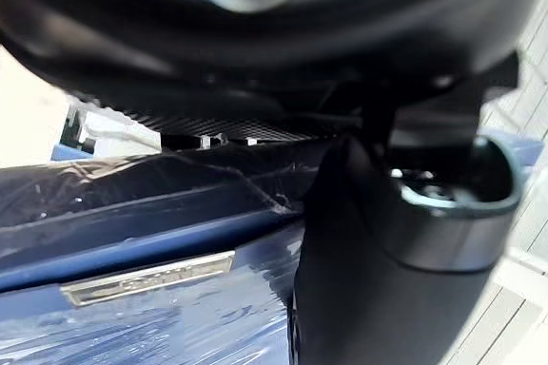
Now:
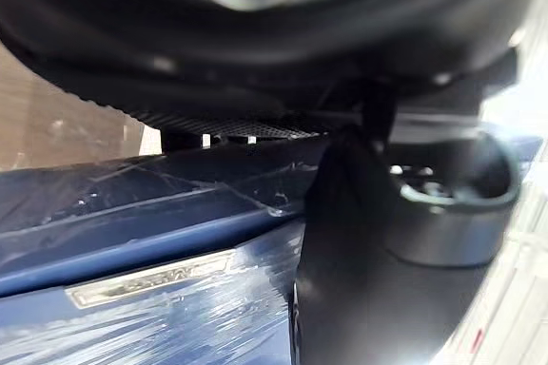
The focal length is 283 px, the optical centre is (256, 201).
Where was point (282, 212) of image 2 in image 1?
moved
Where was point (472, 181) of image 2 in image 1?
on the gripper
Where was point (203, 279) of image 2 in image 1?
moved
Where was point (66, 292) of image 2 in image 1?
moved
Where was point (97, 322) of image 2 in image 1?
moved
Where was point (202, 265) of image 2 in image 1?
moved
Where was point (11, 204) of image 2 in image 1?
moved
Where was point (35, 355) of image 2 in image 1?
moved
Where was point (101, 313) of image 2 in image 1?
moved
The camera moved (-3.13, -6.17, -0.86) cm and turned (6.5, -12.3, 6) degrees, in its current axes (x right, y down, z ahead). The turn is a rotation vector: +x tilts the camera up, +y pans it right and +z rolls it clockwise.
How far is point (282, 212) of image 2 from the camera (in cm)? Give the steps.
Same point in image 1: it moved, so can't triangulate
Estimated depth ≈ 6.6 cm
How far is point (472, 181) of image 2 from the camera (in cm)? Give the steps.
Same point in image 1: it moves with the camera, so can't triangulate
Estimated depth ≈ 4.1 cm
